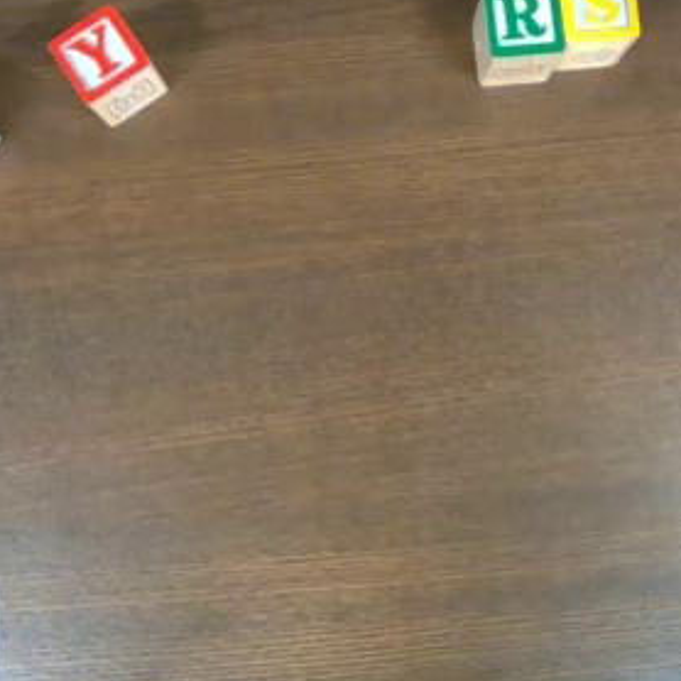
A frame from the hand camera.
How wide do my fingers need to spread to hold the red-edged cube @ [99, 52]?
2.8 cm.

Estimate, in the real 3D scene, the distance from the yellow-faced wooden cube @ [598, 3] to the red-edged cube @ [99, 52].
19.7 cm.

